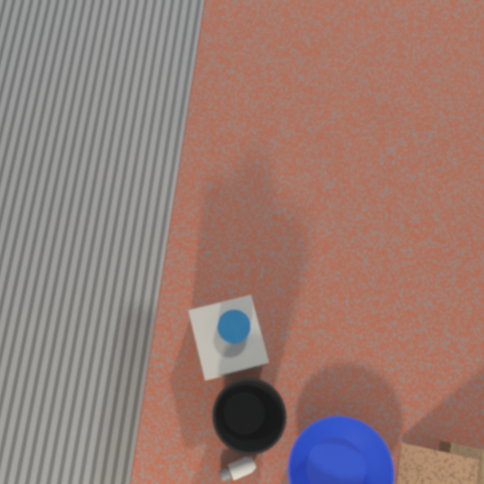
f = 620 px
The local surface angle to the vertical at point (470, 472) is 51°.
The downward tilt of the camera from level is 76°.
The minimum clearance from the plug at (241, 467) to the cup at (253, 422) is 21mm.
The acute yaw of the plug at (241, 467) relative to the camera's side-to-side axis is 23°.
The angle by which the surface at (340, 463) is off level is 0°.
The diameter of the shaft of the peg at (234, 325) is 37mm.
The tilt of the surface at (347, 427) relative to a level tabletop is 51°.
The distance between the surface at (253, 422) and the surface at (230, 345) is 117mm.
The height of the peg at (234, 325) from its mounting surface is 15mm.
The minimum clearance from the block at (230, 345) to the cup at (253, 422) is 12mm.
